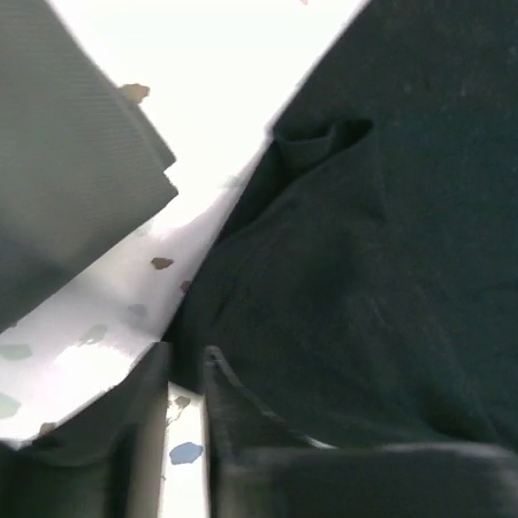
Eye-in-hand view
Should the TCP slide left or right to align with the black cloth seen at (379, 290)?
right
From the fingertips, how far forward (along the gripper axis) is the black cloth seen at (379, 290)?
0.058 meters
